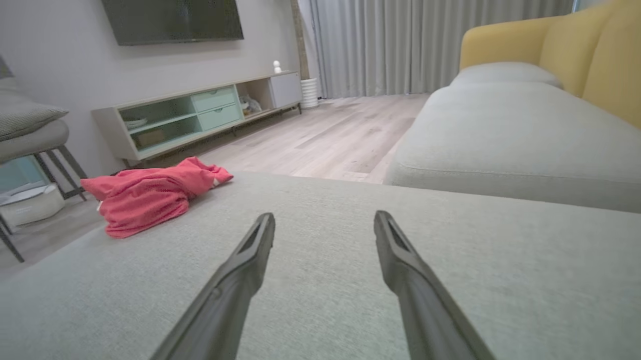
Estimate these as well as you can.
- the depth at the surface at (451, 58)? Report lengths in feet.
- around 9.6 feet
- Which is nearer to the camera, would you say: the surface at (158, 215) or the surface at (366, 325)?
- the surface at (366, 325)
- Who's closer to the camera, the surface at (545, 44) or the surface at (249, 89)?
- the surface at (545, 44)
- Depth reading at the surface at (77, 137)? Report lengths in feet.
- around 5.3 feet
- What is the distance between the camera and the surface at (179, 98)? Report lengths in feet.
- around 6.5 feet
